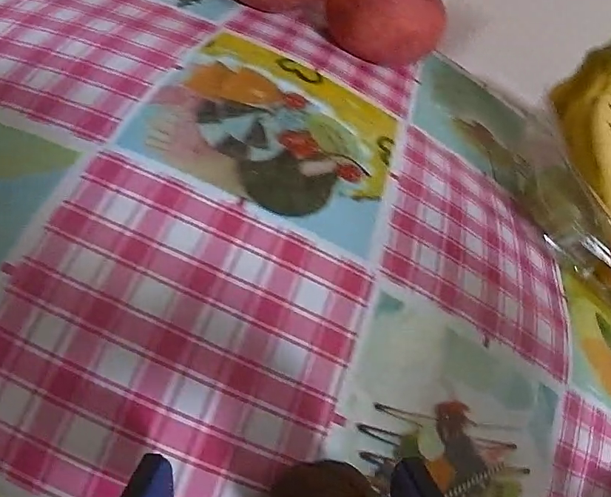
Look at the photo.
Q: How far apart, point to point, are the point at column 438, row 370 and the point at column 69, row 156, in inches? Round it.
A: approx. 7in
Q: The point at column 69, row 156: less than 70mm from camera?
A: no
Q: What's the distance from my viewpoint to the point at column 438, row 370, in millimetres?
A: approx. 171mm
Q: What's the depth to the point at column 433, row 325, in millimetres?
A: approx. 180mm
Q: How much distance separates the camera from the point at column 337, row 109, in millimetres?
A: approx. 228mm
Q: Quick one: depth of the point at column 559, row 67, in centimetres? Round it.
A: approx. 32cm
